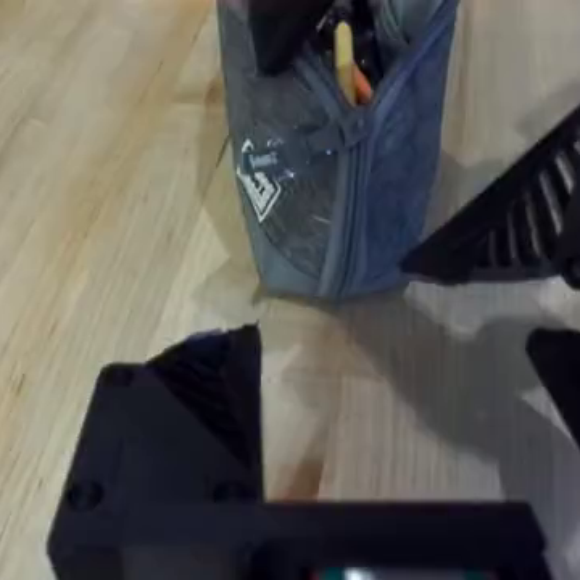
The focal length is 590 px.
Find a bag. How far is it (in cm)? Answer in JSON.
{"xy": [337, 160], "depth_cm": 23.0}
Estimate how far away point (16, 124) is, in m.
0.374
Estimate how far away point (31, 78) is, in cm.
39.8
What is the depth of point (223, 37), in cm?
28.3
